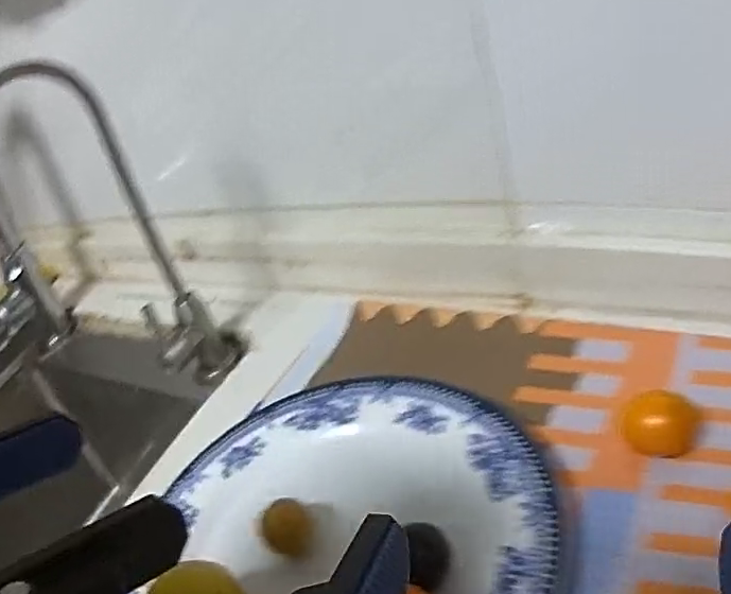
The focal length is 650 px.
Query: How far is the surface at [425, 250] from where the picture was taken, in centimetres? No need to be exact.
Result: Somewhere near 42 centimetres.
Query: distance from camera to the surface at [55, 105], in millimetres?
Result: Depth: 572 millimetres.
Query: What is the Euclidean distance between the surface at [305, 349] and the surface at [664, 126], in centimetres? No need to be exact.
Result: About 26 centimetres, straight-line.
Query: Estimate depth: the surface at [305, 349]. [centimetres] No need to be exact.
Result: About 43 centimetres.
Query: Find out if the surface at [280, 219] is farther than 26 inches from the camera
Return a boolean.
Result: false
